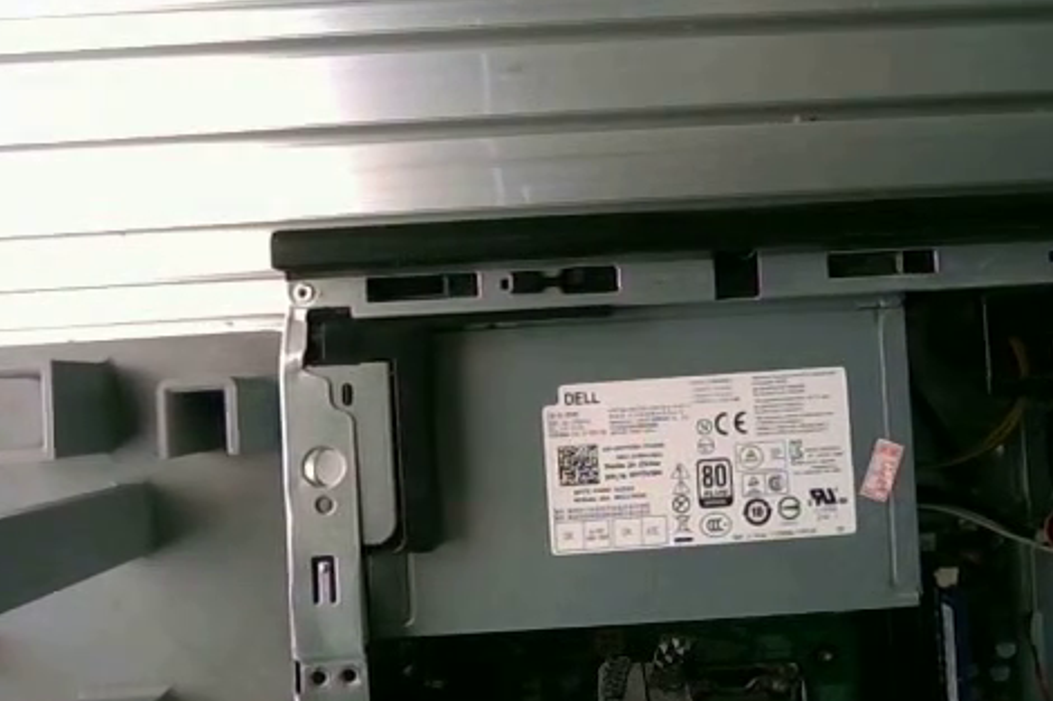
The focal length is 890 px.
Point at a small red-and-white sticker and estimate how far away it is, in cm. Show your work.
Location: (881, 466)
Endpoints: (873, 500), (891, 443)
Size in the image = √((891 - 873)² + (500 - 443)²) = 60 px
True size ≈ 1.5 cm
Depth = focal length · true size / size in the image = 890 · 1.5 / 60 = 22.2 cm
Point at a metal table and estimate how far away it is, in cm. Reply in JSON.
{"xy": [547, 27], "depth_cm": 38.4}
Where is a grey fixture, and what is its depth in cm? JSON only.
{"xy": [213, 652], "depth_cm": 36.8}
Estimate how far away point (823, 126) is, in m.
0.38
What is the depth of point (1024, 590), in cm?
37.2
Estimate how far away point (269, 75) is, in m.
0.38
